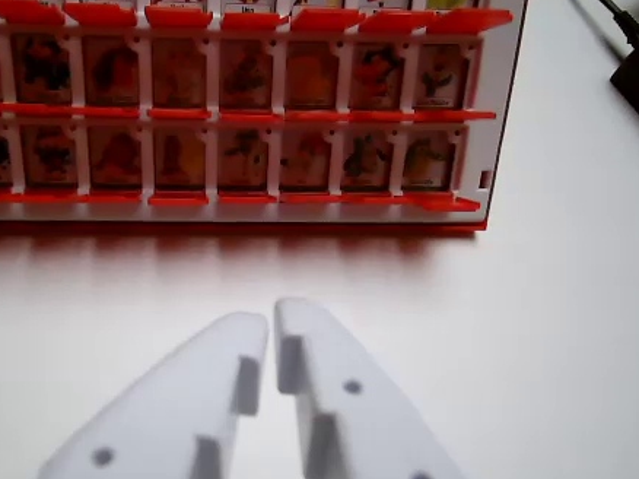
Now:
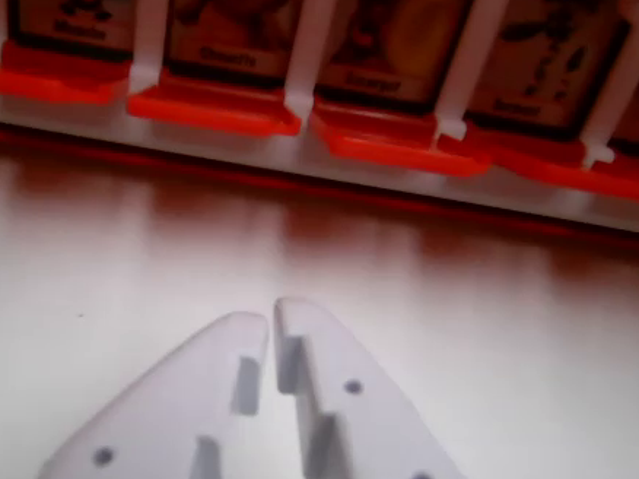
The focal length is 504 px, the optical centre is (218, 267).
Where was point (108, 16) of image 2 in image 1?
[66, 171]
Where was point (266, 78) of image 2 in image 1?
[135, 184]
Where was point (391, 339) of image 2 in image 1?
[209, 283]
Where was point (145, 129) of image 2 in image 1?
[86, 211]
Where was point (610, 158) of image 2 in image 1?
[278, 192]
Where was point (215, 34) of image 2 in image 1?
[110, 171]
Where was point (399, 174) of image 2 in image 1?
[197, 213]
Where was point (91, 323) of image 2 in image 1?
[74, 297]
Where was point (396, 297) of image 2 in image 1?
[210, 266]
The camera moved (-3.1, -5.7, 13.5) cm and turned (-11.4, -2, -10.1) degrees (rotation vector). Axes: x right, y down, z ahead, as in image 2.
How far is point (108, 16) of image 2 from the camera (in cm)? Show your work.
In image 1: (66, 171)
Lens distortion: small
Without the rotation = (66, 171) rotated by (11.4, 2, 10.1) degrees = (105, 38)
Shift in y = 38 - 16 = 22 px
Pixels from centre = 38 - 267 = -229 px
Depth = (focal length × move down - pixels from centre × move ahead) / shift = (504 × (-5.7) - (-229) × 13.5) / 22 = (-2872.8 - (-3091.5)) / 22 = 218.7 / 22 = 9.9 cm
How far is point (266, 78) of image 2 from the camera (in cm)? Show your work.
In image 1: (135, 184)
Lens distortion: small
Without the rotation = (135, 184) rotated by (11.4, 2, 10.1) degrees = (174, 64)
Shift in x = 174 - 266 = -92 px
Pixels from centre = 174 - 218 = -44 px
Depth = (focal length × move right - pixels from centre × move ahead) / shift = (504 × (-3.1) - (-44) × 13.5) / (-92) = (-1562.4 - (-594)) / (-92) = -968.4 / (-92) = 10.5 cm
